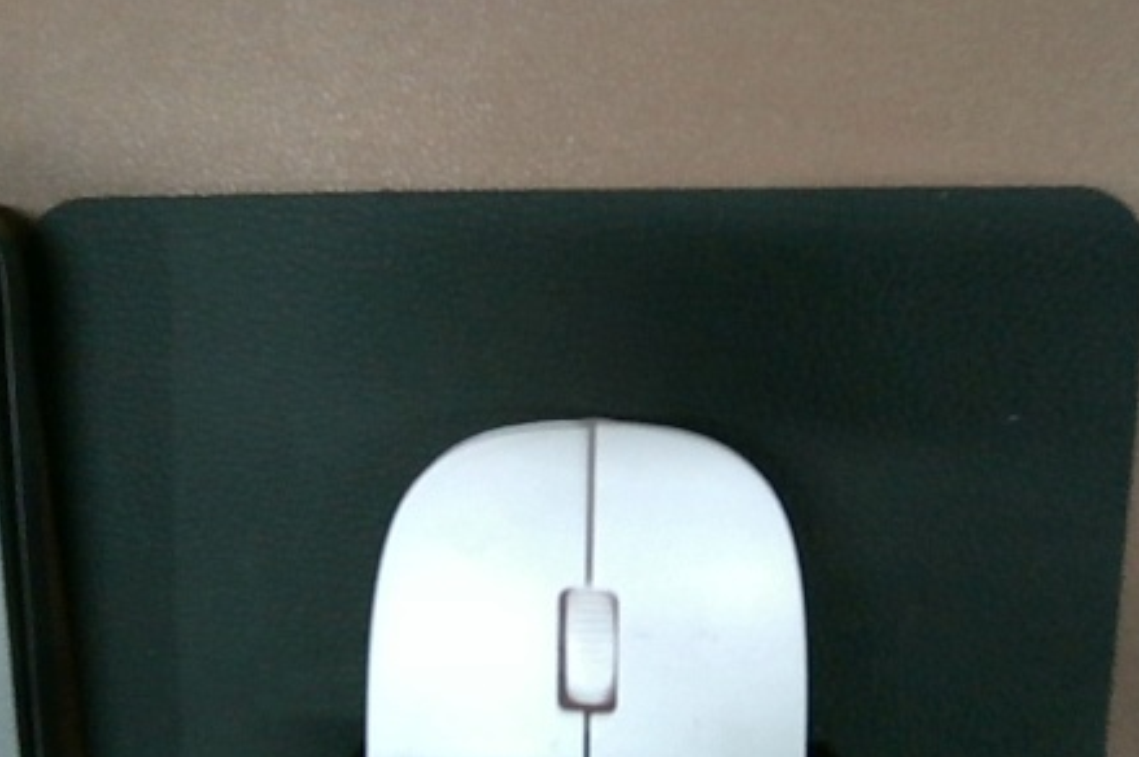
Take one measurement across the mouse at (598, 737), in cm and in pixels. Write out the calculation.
Actual span ≈ 5.9 cm
Endpoints: (367, 737), (805, 737)
Span in the image = 805 - 367 = 438 px
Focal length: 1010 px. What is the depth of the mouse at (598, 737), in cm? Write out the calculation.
Depth = focal length · actual span / span in the image = 1010 · 5.9 / 438 = 13.6 cm
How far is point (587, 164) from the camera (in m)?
0.14
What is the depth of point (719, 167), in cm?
14.2
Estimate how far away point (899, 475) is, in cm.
14.9
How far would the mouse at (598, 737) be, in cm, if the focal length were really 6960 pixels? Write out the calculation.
Depth = focal length · actual span / span in the image = 6960 · 5.9 / 438 = 93.8 cm
